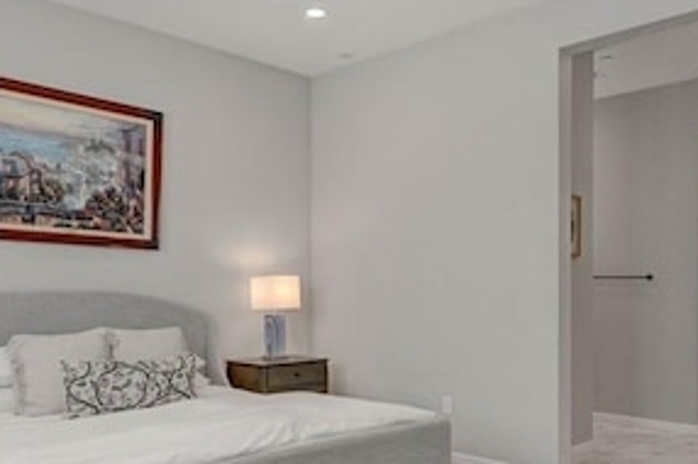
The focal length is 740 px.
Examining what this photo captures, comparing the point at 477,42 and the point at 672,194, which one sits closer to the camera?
the point at 477,42

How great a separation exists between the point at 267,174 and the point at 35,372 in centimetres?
252

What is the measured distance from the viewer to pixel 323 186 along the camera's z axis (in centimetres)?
582

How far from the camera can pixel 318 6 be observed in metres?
4.54

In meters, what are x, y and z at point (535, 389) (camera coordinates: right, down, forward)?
(1.12, 0.95, 4.41)

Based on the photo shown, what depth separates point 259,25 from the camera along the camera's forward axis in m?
4.87

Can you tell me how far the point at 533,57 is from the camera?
454cm

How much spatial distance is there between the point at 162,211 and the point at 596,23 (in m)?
2.90

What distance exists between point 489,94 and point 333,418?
98.1 inches

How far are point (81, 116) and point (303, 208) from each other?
74.8 inches

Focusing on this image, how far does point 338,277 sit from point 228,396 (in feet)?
6.03

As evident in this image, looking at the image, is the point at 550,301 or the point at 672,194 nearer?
the point at 550,301

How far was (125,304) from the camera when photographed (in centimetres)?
464

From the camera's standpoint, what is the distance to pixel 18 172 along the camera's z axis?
4.25m

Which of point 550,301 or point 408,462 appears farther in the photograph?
point 550,301

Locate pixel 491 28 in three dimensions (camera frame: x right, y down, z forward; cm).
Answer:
(90, -127, 479)

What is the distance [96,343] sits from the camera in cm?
389

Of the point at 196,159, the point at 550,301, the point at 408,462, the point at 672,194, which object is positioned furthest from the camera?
the point at 672,194

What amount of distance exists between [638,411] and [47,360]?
488cm

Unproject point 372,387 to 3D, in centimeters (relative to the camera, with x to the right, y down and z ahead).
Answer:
(17, 114, 533)

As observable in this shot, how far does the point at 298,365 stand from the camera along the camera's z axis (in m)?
5.10

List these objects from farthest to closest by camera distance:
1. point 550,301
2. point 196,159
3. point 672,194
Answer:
1. point 672,194
2. point 196,159
3. point 550,301

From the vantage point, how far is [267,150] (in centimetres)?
563
